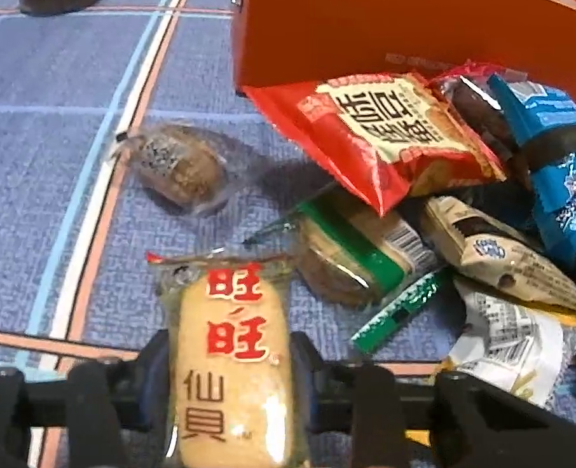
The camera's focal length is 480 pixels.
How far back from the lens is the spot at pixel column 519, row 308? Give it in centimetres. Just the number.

16.0

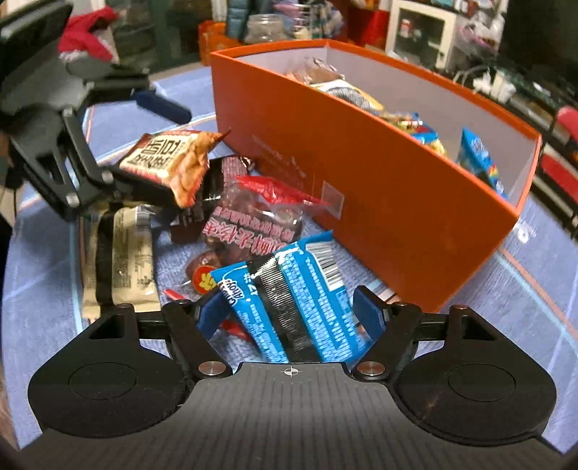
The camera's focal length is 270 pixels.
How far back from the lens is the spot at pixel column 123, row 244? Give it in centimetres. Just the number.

16.3

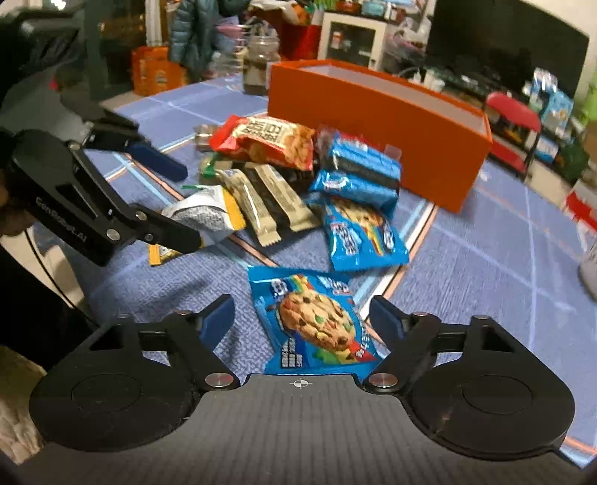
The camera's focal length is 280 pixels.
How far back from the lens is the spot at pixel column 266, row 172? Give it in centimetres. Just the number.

25.6

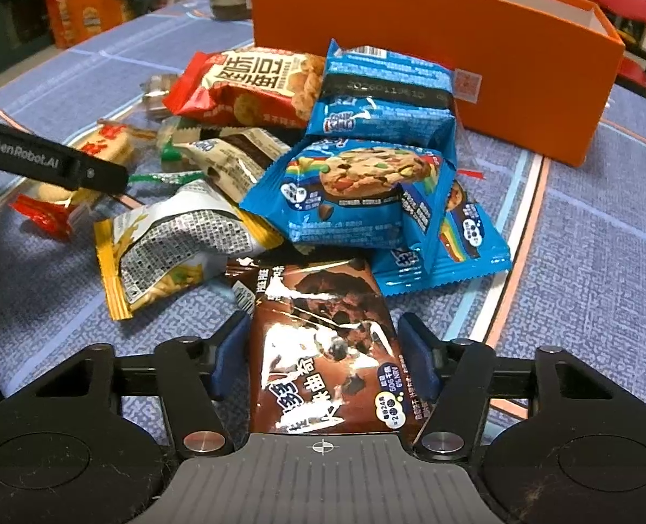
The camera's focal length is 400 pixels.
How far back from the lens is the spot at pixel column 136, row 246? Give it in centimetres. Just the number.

16.2

